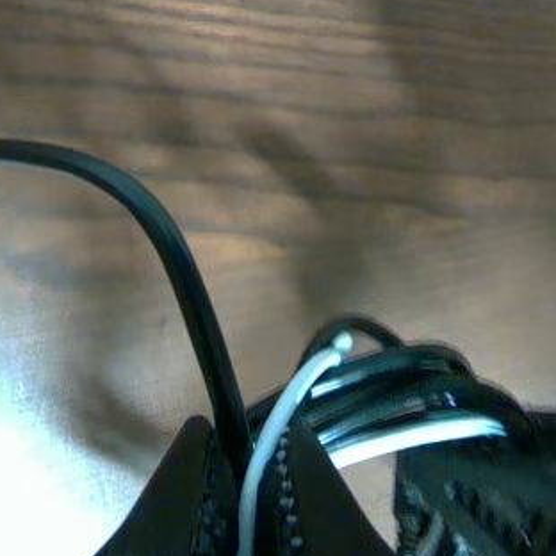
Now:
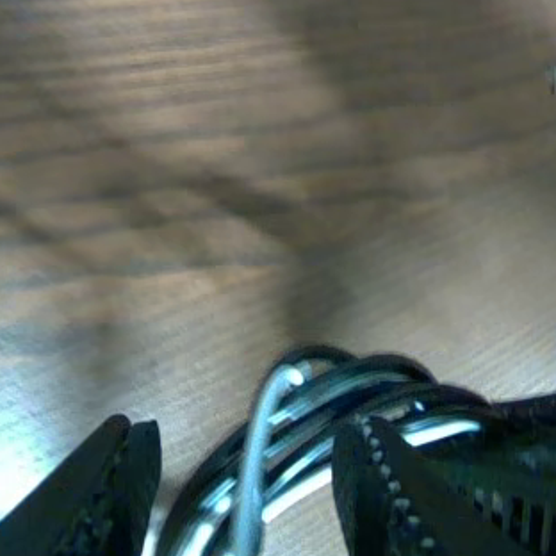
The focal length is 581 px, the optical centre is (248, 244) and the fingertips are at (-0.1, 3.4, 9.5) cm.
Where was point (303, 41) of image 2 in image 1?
[373, 34]
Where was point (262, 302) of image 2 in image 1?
[278, 282]
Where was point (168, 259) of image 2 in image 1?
[199, 219]
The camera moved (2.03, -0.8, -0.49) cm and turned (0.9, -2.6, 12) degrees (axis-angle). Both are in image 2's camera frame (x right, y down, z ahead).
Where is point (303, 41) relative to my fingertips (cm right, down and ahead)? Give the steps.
In image 1: (373, 34)
Lens distortion: small
Corrected for the turn = (373, 34) rotated by (-0.9, 2.6, -12) degrees = (354, 18)
Disparity in x = 354 − 303 = 51 px
Pixels from centre = 354 − 248 = 106 px
Depth = (focal length × move right − pixels from centre × move ahead) / disparity = (581 × 2.03 − 106 × (-0.49)) / 51 = (1179.43 − (-51.94)) / 51 = 1231.37 / 51 = 24.1 cm
Right of the camera = (x − centre x) × depth / focal length = (303 − 248) × 24.1 / 581 = 2.3 cm
Down from the camera = (y − centre y) × depth / focal length = (41 − 244) × 24.1 / 581 = -8.4 cm
From the fingertips = (right, down, depth) − fingertips = (2.3, -8.4, 24.1) − (-0.1, 3.4, 9.5) = (2.4, -11.8, 14.6) cm
Is that point where the fingertips would close? no
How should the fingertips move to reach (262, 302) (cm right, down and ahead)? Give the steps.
In image 1: (278, 282)
Lens distortion: small
Corrected for the turn = (278, 282) rotated by (-0.9, 2.6, -12) degrees = (313, 281)
Disparity in x = 313 − 262 = 51 px
Pixels from centre = 313 − 248 = 65 px
Depth = (focal length × move right − pixels from centre × move ahead) / disparity = (581 × 2.03 − 65 × (-0.49)) / 51 = (1179.43 − (-31.85)) / 51 = 1211.28 / 51 = 23.8 cm
Right of the camera = (x − centre x) × depth / focal length = (262 − 248) × 23.8 / 581 = 0.6 cm
Down from the camera = (y − centre y) × depth / focal length = (302 − 244) × 23.8 / 581 = 2.4 cm
From the fingertips = (right, down, depth) − fingertips = (0.6, 2.4, 23.8) − (-0.1, 3.4, 9.5) = (0.7, -1.0, 14.3) cm
Is that point where the fingertips would close? no
